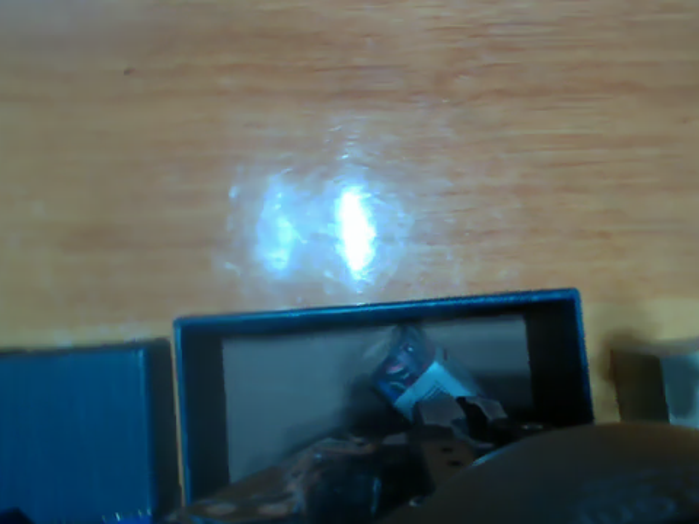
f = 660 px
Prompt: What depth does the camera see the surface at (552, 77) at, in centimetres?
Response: 31.4

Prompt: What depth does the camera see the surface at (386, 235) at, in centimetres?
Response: 31.0

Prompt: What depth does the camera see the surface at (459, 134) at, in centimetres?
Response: 31.3

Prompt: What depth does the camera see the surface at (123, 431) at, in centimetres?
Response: 27.3

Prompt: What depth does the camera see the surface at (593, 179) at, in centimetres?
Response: 31.0

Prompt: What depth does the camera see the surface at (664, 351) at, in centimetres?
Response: 26.7

